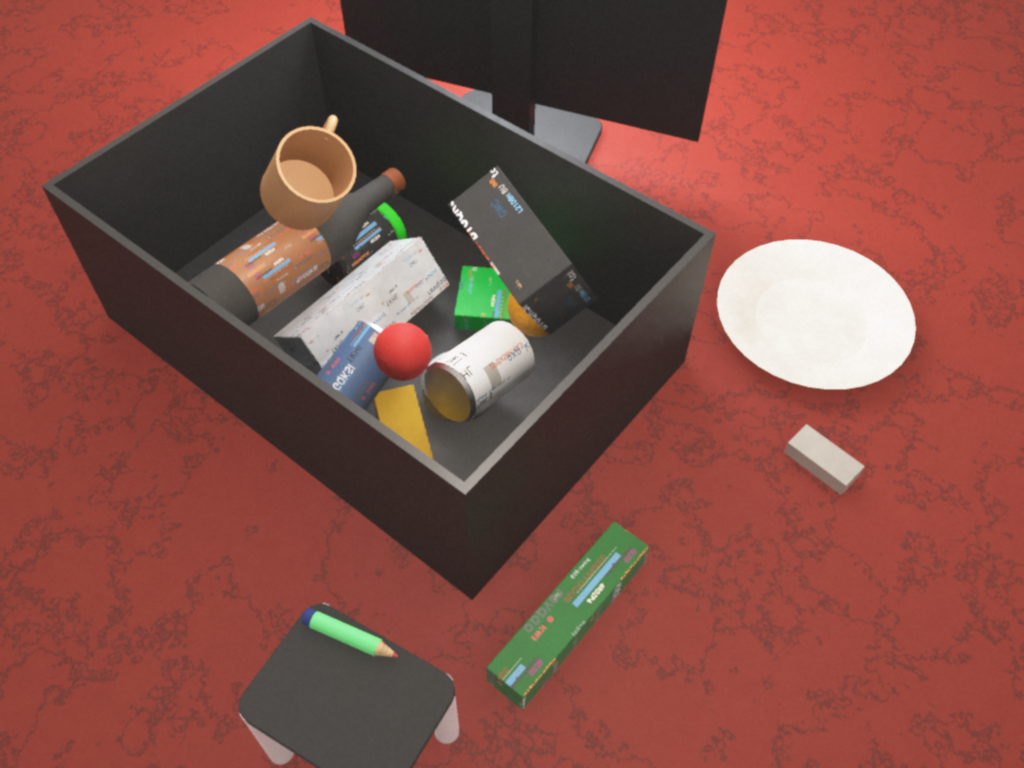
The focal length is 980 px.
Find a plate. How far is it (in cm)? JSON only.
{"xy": [816, 314], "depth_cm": 123.5}
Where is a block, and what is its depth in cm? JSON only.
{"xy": [823, 459], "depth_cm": 109.0}
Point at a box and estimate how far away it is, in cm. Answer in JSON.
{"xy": [365, 297], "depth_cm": 113.4}
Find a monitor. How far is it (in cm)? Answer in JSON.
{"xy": [558, 59], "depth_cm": 128.9}
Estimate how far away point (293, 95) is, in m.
1.273
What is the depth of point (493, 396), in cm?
105.5
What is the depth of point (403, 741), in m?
0.801
